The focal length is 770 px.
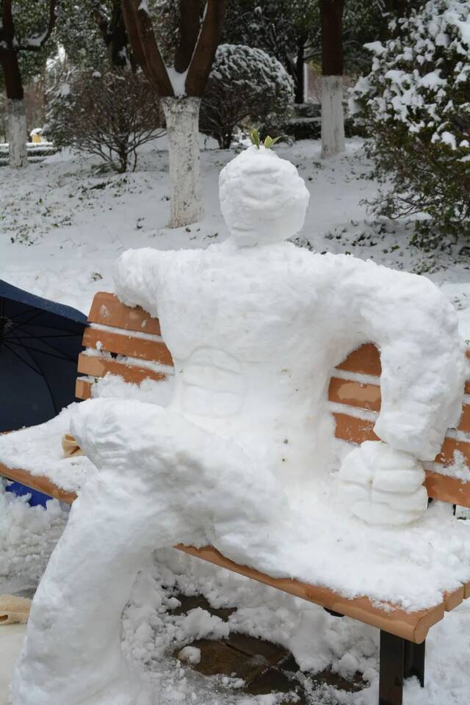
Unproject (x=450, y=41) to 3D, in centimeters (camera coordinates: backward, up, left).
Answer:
(-668, 268, -186)

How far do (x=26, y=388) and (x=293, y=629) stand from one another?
183 cm

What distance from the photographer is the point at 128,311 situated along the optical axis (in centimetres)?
328

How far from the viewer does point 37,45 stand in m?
14.4

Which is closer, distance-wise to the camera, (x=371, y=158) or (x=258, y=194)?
(x=258, y=194)

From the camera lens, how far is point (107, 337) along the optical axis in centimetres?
335

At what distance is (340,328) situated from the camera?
2576 mm

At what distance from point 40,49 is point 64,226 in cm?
671

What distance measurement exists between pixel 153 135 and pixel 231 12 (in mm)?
3582

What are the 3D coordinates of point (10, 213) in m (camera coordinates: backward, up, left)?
(-11.09, 1.99, 3.21)

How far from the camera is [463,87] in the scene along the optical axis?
6.33m

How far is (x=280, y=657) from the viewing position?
9.09 feet

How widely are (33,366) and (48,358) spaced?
84 millimetres

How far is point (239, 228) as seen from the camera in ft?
8.73

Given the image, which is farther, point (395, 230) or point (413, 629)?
point (395, 230)

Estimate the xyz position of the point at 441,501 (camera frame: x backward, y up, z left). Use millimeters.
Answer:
(-2514, -483, -671)

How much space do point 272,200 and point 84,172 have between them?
1091 centimetres

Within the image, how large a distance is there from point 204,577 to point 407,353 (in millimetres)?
1442

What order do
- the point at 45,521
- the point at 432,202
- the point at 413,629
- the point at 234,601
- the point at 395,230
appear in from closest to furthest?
the point at 413,629 < the point at 234,601 < the point at 45,521 < the point at 432,202 < the point at 395,230

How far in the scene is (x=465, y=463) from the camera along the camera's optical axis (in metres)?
2.45

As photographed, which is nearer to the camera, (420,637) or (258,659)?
(420,637)

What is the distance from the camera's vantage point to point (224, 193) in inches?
106

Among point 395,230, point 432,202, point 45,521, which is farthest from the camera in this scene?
point 395,230
